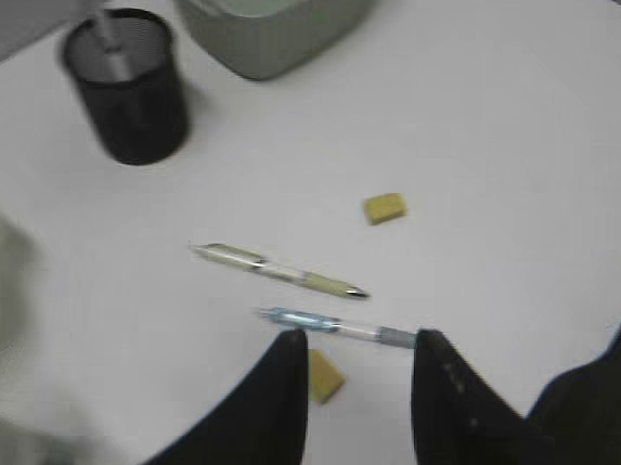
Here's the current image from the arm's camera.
**From the wrist cam's point of view, where is the pen holder @ (138, 114) relative to the gripper's aim, horizontally and vertically? Tell me briefly.**
16.6 cm to the left and 0.4 cm up to line up with the pen holder @ (138, 114).

**After going 19 cm forward, am I still short of the pen holder @ (138, 114)?**
Yes

**How much further along its pointing direction must the tool tip go to reach the level of the yellow eraser @ (384, 207)? Tell me briefly.**
31.6 cm or so.

**Please find the distance between the translucent blue pen @ (283, 315) and the gripper's fingertips. Tell me briefly.**
About 28.9 cm from the translucent blue pen @ (283, 315).

**Sighting down the gripper, is the yellow eraser @ (384, 207) within 3 cm of that line?**
No

